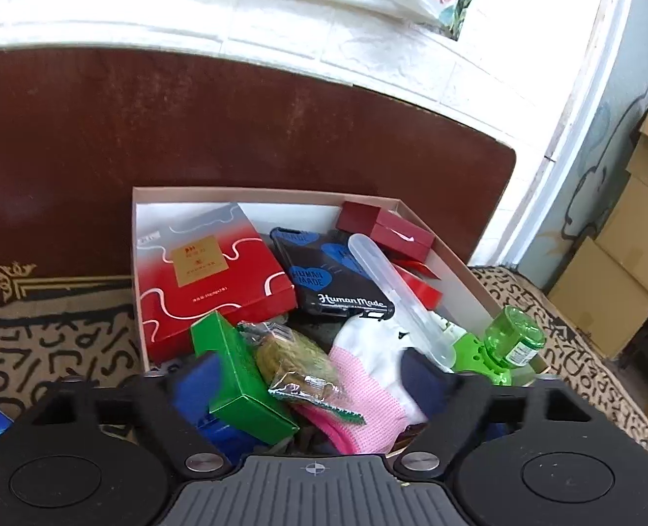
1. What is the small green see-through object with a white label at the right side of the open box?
It looks like a small green bottle or jar.
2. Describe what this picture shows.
An open box full of mixed items, including boxes, packets and a pink and white knitted item, sits on a patterned surface in front of a dark reddish-brown board, with black gripper parts at the bottom.
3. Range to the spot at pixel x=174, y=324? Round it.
about 21 centimetres
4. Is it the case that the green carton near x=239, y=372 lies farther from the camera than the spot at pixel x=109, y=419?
yes
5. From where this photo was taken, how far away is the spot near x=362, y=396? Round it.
about 22 centimetres
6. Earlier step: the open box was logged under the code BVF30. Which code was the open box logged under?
The open box was logged under the code BVF30.
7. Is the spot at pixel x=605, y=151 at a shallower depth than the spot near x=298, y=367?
no
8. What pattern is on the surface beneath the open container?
It has a black pattern of curving, squiggly lines on a tan background.
